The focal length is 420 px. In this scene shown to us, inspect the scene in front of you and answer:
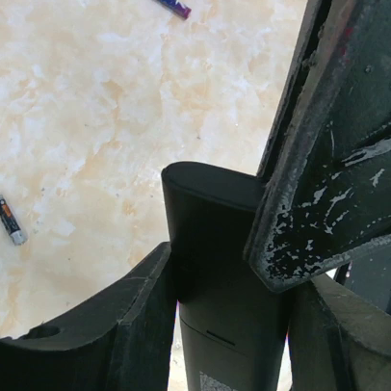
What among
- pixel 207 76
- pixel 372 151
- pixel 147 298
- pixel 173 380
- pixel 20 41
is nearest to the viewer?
pixel 372 151

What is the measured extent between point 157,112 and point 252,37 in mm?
142

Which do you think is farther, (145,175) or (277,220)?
(145,175)

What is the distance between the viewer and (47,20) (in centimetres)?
39.3

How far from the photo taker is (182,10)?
426 mm

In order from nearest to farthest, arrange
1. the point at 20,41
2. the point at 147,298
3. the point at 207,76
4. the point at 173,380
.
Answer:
the point at 147,298 < the point at 173,380 < the point at 20,41 < the point at 207,76

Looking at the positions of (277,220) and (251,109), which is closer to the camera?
(277,220)

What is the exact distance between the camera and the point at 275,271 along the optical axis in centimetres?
10.1

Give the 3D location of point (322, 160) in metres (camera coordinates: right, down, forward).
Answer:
(0.026, -0.007, 0.082)

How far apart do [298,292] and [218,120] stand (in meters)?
0.314

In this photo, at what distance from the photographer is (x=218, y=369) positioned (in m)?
0.148

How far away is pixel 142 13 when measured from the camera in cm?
41.9

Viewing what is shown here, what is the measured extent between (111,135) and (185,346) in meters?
0.266

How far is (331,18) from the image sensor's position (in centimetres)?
6.9

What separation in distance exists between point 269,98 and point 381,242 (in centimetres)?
36.4

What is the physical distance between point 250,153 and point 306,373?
32.0 cm

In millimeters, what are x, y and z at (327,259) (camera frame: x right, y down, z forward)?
(31, 15, 96)

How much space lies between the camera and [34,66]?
380 millimetres

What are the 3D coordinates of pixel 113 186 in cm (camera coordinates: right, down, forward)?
(-7.1, -0.8, 37.5)

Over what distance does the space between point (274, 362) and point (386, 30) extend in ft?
0.357

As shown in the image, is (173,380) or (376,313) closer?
(376,313)

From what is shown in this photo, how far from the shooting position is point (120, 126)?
388 millimetres

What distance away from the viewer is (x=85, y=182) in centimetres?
36.9
